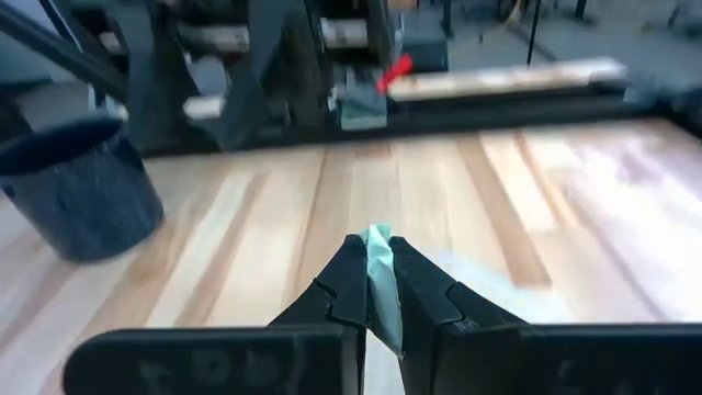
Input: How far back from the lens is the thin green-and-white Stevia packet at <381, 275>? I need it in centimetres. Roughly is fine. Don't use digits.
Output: Nine centimetres.
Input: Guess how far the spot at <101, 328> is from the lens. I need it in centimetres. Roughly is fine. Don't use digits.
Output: Twenty-three centimetres.
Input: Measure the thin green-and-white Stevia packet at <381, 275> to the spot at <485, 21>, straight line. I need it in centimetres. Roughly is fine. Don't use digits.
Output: Four hundred sixteen centimetres.
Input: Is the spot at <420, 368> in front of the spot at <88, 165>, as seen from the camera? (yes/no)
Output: Yes.
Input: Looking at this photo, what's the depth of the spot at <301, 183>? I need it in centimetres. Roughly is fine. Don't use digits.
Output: Thirty-four centimetres.
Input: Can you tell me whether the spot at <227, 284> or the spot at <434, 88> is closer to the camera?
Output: The spot at <227, 284>.
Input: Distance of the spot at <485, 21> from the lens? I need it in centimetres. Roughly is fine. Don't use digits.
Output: Three hundred fifty-eight centimetres.
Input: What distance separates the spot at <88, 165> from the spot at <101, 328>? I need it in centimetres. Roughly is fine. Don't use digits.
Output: Eleven centimetres.
